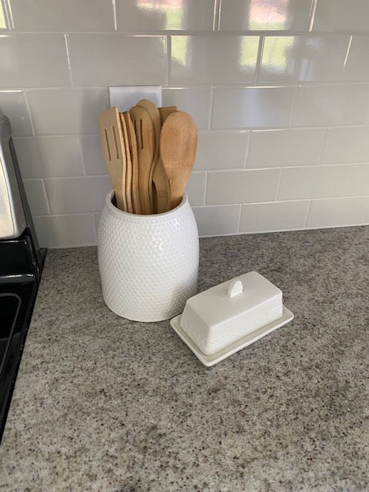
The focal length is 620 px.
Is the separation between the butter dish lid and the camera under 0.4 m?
nope
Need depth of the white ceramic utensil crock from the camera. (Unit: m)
The camera is separated from the white ceramic utensil crock by 0.960 m.
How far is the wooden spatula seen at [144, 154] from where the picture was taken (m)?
From where the picture was taken, the wooden spatula seen at [144, 154] is about 0.966 m away.
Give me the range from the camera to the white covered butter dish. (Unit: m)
The distance between the lens and the white covered butter dish is 0.953 m.
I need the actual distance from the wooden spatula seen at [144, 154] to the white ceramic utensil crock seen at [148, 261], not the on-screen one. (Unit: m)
The distance of the wooden spatula seen at [144, 154] from the white ceramic utensil crock seen at [148, 261] is about 0.168 m.
